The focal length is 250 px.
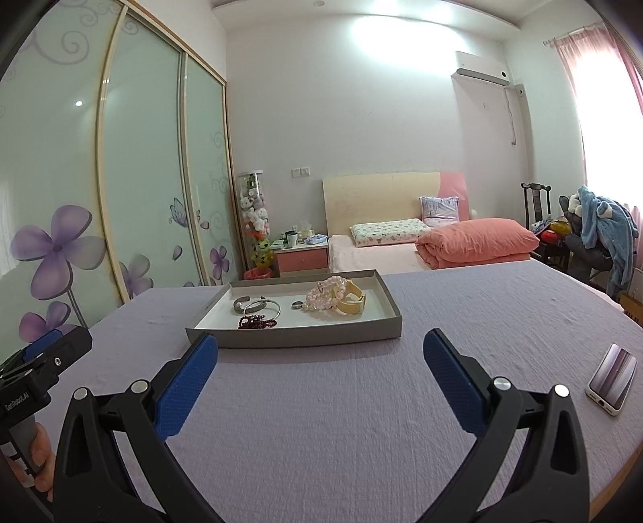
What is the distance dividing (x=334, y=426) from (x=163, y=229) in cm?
145.5

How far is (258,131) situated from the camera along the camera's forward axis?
218.7cm

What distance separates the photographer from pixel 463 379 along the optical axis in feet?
0.225

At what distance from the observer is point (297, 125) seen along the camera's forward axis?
2.169m

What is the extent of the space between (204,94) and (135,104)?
97.4 centimetres

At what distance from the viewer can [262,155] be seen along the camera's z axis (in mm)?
2255

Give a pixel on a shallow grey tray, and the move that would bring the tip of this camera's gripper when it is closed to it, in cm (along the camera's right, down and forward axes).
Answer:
(302, 336), offset (-2.8, 6.6, 20.0)

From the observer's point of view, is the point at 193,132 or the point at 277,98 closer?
the point at 193,132

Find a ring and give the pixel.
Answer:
(296, 306)

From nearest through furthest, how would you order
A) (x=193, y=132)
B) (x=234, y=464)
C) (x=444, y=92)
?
(x=234, y=464), (x=193, y=132), (x=444, y=92)

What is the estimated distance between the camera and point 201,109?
5.278 ft

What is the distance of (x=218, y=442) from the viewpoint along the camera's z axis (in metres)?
0.180

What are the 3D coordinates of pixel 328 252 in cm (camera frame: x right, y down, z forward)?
(6.2, -7.6, 207.0)

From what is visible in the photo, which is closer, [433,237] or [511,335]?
[511,335]

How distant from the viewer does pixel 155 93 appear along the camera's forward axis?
3.309 ft

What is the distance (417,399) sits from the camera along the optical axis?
217 millimetres

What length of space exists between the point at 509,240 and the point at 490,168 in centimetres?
165.6

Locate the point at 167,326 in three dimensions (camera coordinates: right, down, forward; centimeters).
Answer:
(-30.8, 13.0, 41.6)

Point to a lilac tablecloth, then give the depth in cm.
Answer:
[322,402], 23.4 cm

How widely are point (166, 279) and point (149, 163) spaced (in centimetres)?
68.6
